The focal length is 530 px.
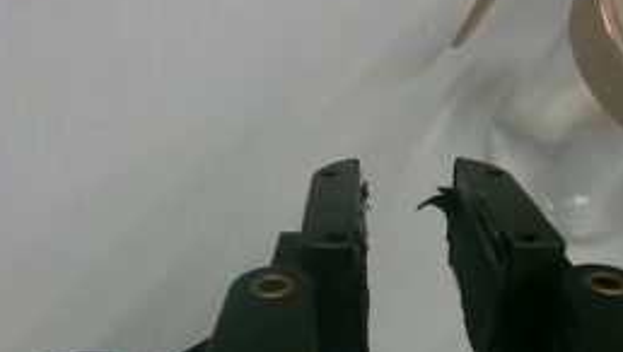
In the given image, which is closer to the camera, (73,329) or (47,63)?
(73,329)

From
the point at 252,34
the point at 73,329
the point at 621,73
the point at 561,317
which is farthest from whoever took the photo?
the point at 252,34

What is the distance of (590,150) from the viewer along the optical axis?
0.758 feet

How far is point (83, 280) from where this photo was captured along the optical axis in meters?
0.19

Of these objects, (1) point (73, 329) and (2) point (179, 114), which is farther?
(2) point (179, 114)

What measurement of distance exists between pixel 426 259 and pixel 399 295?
0.02 metres

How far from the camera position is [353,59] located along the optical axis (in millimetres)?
242

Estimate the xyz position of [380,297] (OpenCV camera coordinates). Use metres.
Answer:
(0.027, 0.047, 0.198)

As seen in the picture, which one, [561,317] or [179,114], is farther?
[179,114]

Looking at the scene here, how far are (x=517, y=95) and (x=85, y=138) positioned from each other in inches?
7.40

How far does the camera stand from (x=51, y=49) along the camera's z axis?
0.23 metres

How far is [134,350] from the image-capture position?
7.27 inches

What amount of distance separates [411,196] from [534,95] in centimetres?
8.3

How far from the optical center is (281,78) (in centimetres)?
23.5

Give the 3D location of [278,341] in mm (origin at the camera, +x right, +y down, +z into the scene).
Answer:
(-4, 21, 65)

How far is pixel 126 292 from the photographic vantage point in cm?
19.3

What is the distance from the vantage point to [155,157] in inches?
8.49

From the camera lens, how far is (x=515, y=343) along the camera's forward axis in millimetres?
79

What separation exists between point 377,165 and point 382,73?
4.6 cm

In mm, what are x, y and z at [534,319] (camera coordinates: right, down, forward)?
(35, 22, 78)

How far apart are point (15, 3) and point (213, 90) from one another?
9.1 centimetres

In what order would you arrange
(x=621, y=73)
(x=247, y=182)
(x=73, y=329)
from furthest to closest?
(x=247, y=182)
(x=73, y=329)
(x=621, y=73)

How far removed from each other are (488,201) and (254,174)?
0.14m
